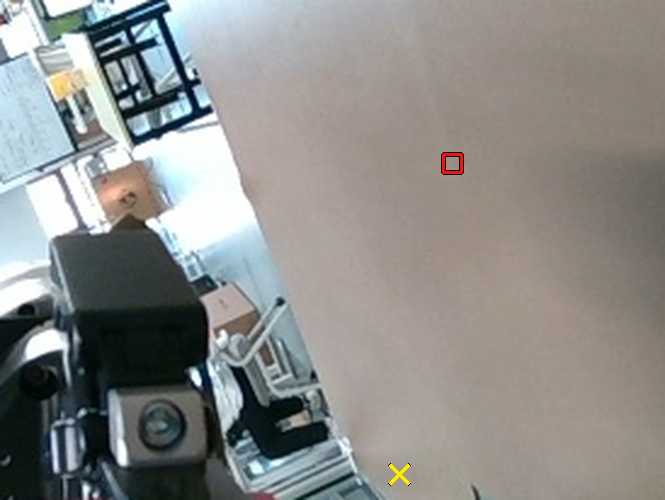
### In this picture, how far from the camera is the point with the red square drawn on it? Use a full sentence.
The distance from the camera to the point with the red square drawn on it is 0.664 meters.

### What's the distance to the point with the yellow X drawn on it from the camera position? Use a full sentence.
The estimated depth of the point with the yellow X drawn on it from the camera is 1.193 meters.

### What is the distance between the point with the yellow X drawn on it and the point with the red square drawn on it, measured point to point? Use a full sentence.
From the point with the yellow X drawn on it to the point with the red square drawn on it it is 0.629 meters.

